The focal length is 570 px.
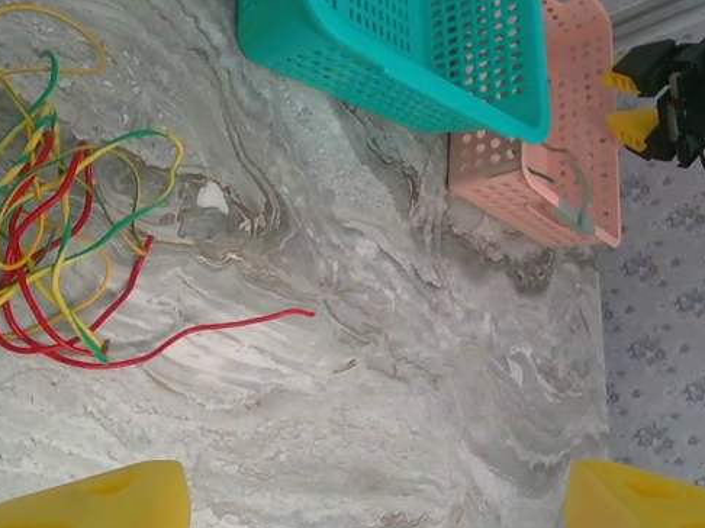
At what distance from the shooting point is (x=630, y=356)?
30.30 inches

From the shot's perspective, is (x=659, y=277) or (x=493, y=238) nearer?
(x=493, y=238)

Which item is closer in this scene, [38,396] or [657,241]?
[38,396]

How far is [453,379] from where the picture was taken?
19.23 inches

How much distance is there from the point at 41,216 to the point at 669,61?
0.53 metres

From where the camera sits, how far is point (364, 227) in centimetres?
43.7

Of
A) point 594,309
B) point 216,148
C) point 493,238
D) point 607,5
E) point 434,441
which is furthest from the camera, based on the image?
point 607,5

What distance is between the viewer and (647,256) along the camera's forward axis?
776mm

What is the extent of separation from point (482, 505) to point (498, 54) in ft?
1.28

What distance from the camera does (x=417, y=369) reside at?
457mm

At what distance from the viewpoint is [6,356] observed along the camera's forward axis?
0.26 m

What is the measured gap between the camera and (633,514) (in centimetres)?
6.9

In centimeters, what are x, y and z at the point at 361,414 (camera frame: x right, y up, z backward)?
(0.7, -10.8, -40.7)

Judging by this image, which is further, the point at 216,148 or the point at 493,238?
the point at 493,238

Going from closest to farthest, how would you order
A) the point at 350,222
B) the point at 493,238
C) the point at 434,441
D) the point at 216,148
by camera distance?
the point at 216,148, the point at 350,222, the point at 434,441, the point at 493,238

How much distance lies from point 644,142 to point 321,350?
1.320ft

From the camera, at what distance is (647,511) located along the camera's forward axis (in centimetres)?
7.0

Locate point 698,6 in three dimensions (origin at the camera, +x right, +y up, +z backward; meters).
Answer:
(0.475, 0.354, -0.769)

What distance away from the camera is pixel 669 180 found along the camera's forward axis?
2.535 feet

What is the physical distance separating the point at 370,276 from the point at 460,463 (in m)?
0.18

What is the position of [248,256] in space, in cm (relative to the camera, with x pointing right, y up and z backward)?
(-6.4, 0.5, -35.8)

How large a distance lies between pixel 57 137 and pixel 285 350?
6.97 inches

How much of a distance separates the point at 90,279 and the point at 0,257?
41mm
